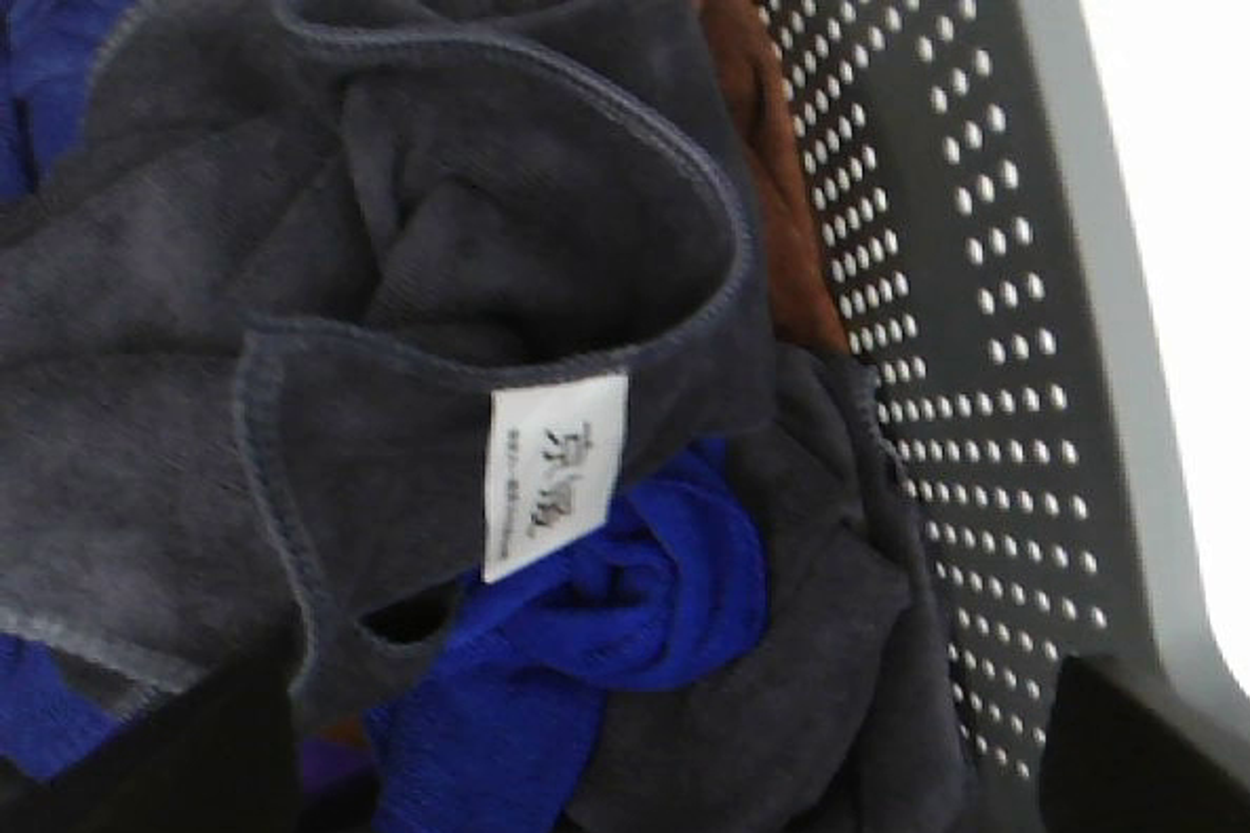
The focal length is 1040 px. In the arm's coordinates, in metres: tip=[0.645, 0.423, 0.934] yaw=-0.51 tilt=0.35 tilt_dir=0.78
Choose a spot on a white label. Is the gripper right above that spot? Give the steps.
White label: pixel (555, 469)
Where the gripper would land: (602, 572)
Error right in the picture ≈ -0.013 m
Error up in the picture ≈ 0.028 m
Picture right, in the arm's axes = (cos(yaw), sin(yaw)) = (cos(-0.51), sin(-0.51)) = (0.873, -0.488)
Picture up, in the arm's axes = (-sin(yaw), cos(yaw)) = (0.488, 0.873)
Move = error right × picture right + error up × picture up = -0.013 × (0.873, -0.488) + 0.028 × (0.488, 0.873) = (0.002, 0.031) m
New position = tip + move = (0.645, 0.423) + (0.002, 0.031) = (0.647, 0.454) m
Distance to move = √(0.002² + 0.031²) = 0.031 m
Lined up (within 0.02 m)? 0.031 ≥ 0.02, so no
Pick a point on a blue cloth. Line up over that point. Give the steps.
Blue cloth: pixel (568, 654)
Where the gripper would land: (602, 572)
Error right in the picture ≈ -0.008 m
Error up in the picture ≈ -0.020 m
Picture right, in the arm's axes = (cos(yaw), sin(yaw)) = (cos(-0.51), sin(-0.51)) = (0.873, -0.488)
Picture up, in the arm's axes = (-sin(yaw), cos(yaw)) = (0.488, 0.873)
Move = error right × picture right + error up × picture up = -0.008 × (0.873, -0.488) + (-0.020) × (0.488, 0.873) = (-0.017, -0.014) m
New position = tip + move = (0.645, 0.423) + (-0.017, -0.014) = (0.628, 0.409) m
Distance to move = √((-0.017)² + (-0.014)²) = 0.022 m
Lined up before moving (within 0.02 m)? 0.022 ≥ 0.02, so no
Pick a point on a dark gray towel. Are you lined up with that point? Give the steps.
Dark gray towel: pixel (420, 230)
Where the gripper would land: (602, 572)
Error right in the picture ≈ -0.040 m
Error up in the picture ≈ 0.074 m
Picture right, in the arm's axes = (cos(yaw), sin(yaw)) = (cos(-0.51), sin(-0.51)) = (0.873, -0.488)
Picture up, in the arm's axes = (-sin(yaw), cos(yaw)) = (0.488, 0.873)
Move = error right × picture right + error up × picture up = -0.040 × (0.873, -0.488) + 0.074 × (0.488, 0.873) = (0.001, 0.084) m
New position = tip + move = (0.645, 0.423) + (0.001, 0.084) = (0.646, 0.507) m
Distance to move = √(0.001² + 0.084²) = 0.084 m
Lined up (within 0.02 m)? 0.084 ≥ 0.02, so no
